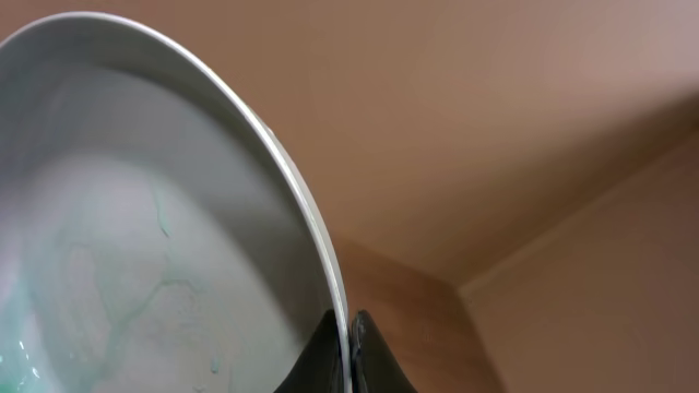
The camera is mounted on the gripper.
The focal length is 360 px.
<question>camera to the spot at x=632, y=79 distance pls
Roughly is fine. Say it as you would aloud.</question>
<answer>fifty-eight centimetres</answer>
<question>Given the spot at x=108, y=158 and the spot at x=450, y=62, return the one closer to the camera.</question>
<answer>the spot at x=108, y=158</answer>
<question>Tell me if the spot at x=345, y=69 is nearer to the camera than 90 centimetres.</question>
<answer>yes</answer>
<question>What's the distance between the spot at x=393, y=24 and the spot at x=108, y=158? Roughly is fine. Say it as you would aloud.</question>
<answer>forty-one centimetres</answer>
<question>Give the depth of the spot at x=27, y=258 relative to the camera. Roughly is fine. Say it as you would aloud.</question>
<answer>fourteen centimetres</answer>
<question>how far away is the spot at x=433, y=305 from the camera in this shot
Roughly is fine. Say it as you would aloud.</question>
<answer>seventy-nine centimetres</answer>
